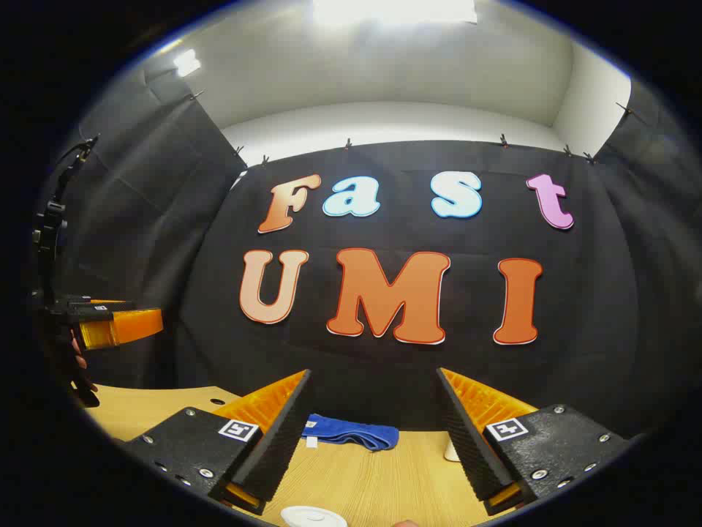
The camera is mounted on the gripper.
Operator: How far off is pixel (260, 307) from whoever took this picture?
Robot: around 746mm
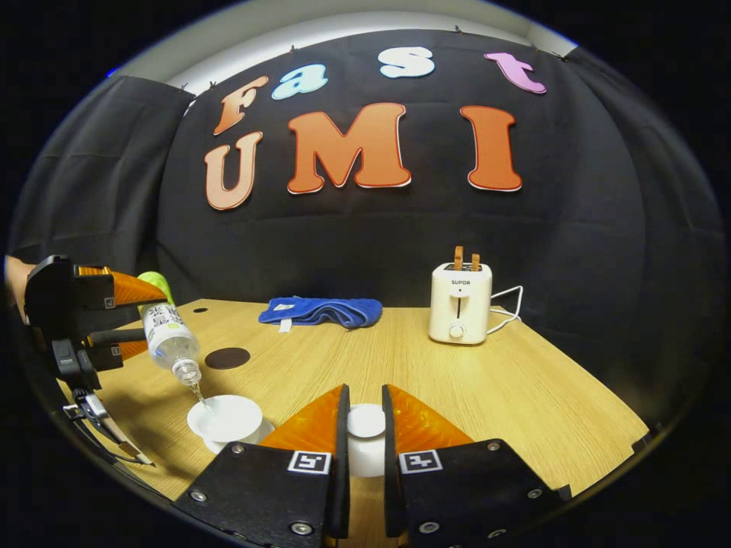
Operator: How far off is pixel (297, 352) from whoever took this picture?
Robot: around 441mm
